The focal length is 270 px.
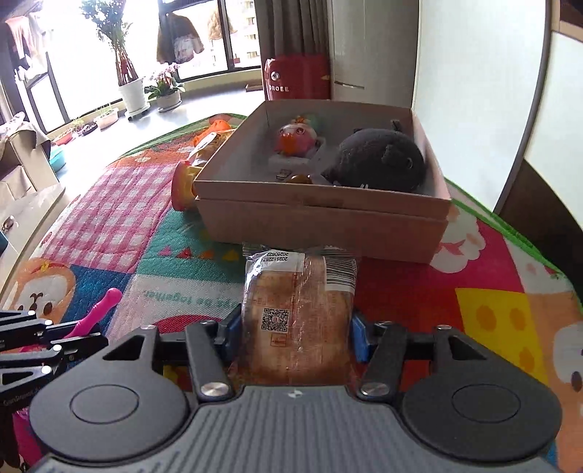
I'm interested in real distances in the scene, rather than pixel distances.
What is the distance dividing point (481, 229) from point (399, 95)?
0.802 metres

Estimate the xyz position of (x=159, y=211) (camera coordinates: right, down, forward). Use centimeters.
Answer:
(-16.1, -4.1, 29.0)

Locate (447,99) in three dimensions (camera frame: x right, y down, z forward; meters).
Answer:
(0.318, -0.310, 0.446)

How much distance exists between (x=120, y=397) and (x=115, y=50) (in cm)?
336.2

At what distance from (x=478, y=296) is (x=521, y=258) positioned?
0.338 ft

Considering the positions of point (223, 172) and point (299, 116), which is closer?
point (223, 172)

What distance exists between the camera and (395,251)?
208mm

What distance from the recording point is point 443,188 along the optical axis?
175 millimetres

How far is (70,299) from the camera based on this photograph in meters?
0.210

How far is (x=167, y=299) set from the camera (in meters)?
0.208

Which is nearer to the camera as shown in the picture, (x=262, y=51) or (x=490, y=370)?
(x=490, y=370)

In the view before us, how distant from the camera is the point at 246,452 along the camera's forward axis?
0.123 ft

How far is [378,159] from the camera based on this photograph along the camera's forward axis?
0.718 ft

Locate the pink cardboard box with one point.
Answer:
(321, 218)

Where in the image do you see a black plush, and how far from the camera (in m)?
(379, 160), 0.219 m

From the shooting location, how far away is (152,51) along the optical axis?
2199 millimetres

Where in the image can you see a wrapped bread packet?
(299, 291)

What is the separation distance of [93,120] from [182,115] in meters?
1.613

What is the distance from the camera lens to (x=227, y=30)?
2.156 metres

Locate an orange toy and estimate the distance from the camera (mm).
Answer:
(295, 136), 296 mm

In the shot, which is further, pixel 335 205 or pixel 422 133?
pixel 422 133
